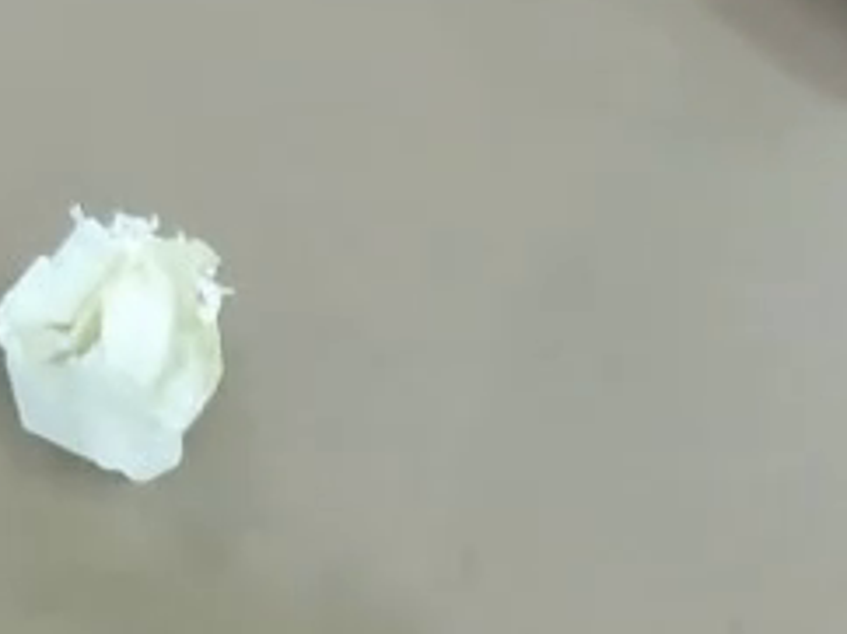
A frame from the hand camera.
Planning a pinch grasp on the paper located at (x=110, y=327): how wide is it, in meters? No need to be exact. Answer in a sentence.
The paper located at (x=110, y=327) is approximately 0.05m in width.

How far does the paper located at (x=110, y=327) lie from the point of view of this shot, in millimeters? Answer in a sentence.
Seen from the camera, the paper located at (x=110, y=327) lies at a depth of 293mm.

